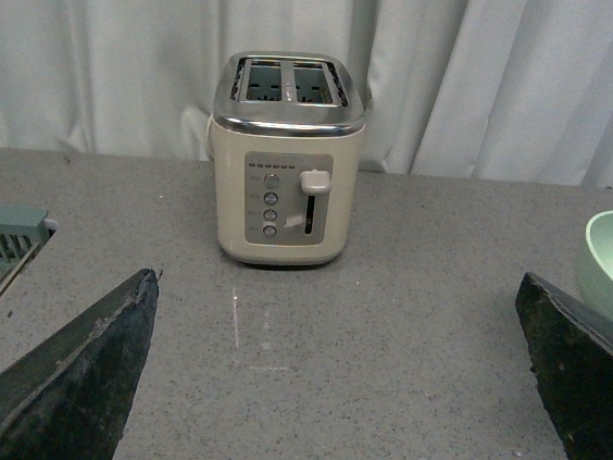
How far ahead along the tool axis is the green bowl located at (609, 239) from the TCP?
roughly 23.7 cm

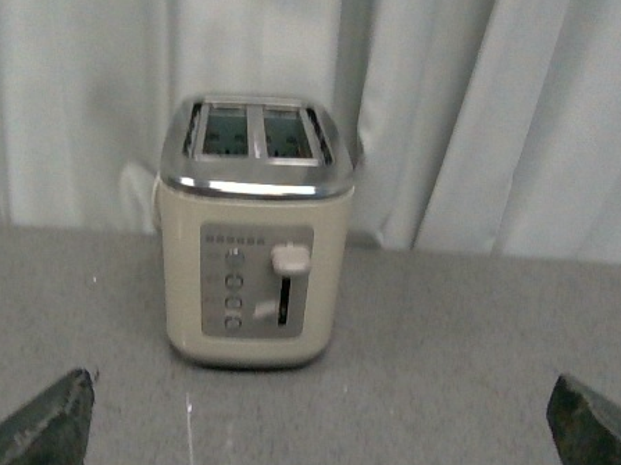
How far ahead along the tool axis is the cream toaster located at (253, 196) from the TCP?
roughly 29.7 cm

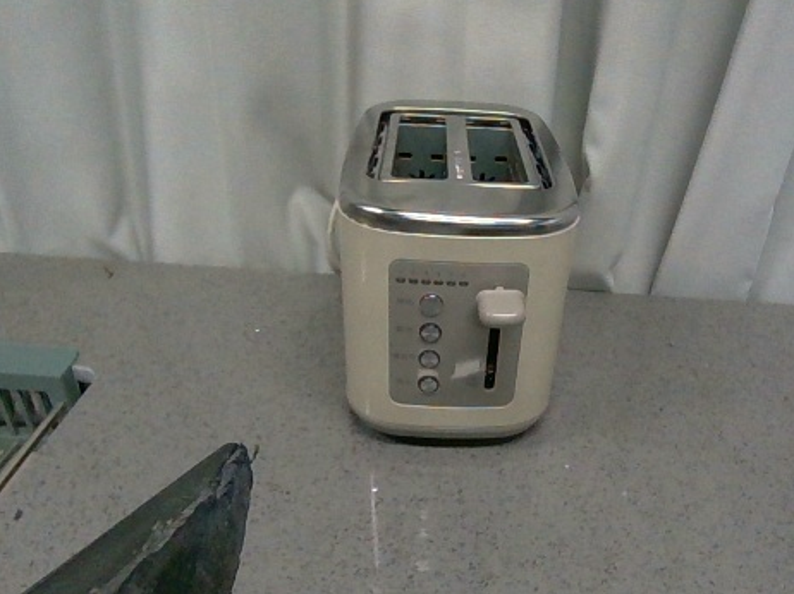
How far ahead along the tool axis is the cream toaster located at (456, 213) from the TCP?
roughly 30.3 cm

